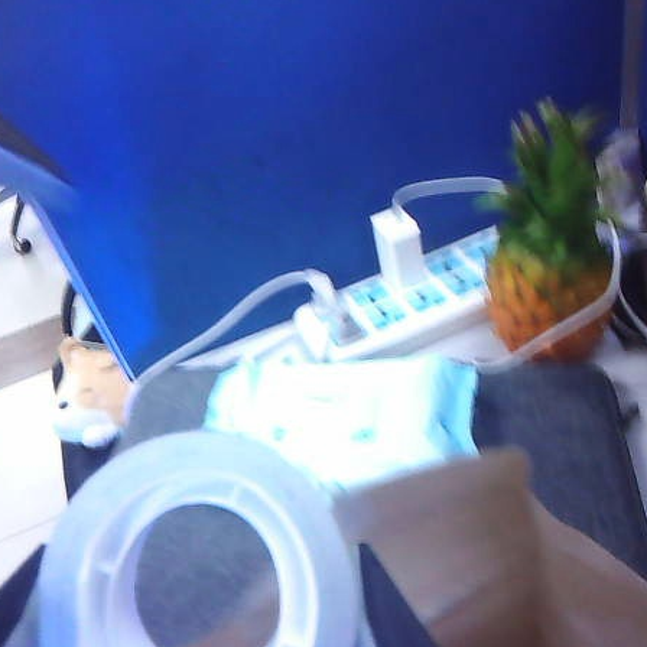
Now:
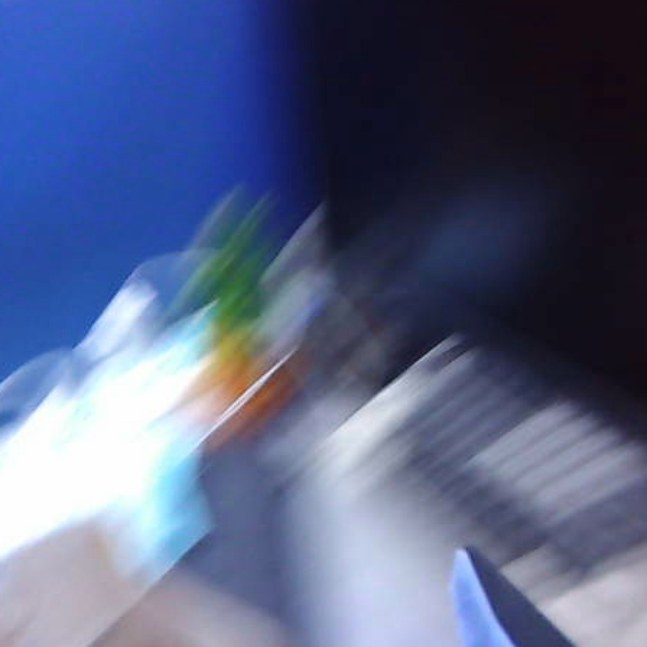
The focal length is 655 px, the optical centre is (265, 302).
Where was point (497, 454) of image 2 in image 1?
out of view
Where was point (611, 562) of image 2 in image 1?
out of view
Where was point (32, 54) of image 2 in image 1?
out of view
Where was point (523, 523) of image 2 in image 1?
out of view
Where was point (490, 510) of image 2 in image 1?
out of view
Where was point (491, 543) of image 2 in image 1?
out of view
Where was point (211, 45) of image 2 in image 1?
out of view
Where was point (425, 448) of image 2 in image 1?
out of view
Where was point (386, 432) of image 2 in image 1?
out of view
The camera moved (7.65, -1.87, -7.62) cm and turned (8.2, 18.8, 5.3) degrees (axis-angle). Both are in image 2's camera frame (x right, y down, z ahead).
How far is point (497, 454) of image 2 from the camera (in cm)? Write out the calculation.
Same point in image 1: out of view, so can't triangulate
Estimated depth ~ 57.7 cm
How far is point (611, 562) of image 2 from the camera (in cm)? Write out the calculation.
Same point in image 1: out of view, so can't triangulate
Estimated depth ~ 48.5 cm
